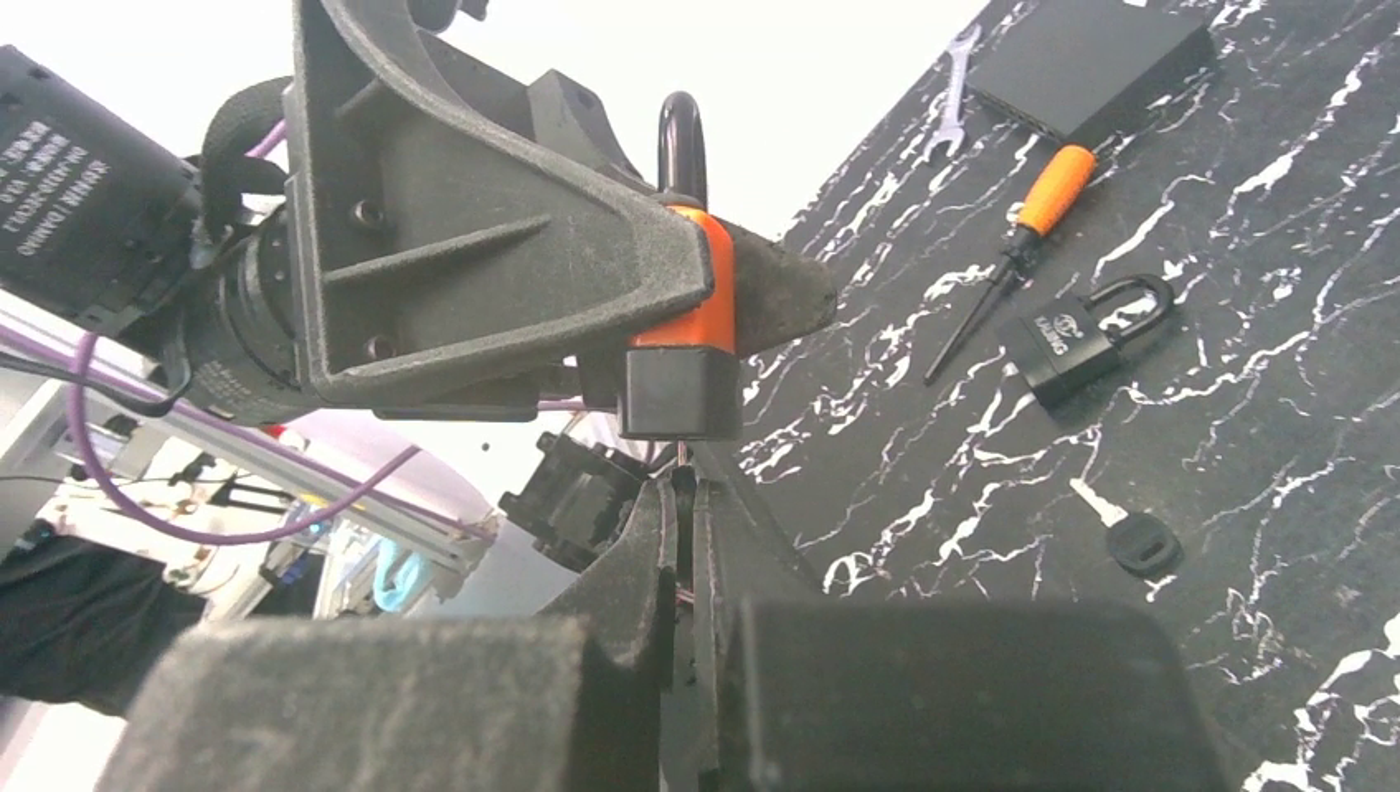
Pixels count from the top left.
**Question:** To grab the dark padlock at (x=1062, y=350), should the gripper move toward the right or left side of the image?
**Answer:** right

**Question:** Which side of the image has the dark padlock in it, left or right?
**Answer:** right

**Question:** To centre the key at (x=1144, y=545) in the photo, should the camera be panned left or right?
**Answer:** right

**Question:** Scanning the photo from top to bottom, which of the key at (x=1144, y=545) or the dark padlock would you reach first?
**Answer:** the dark padlock

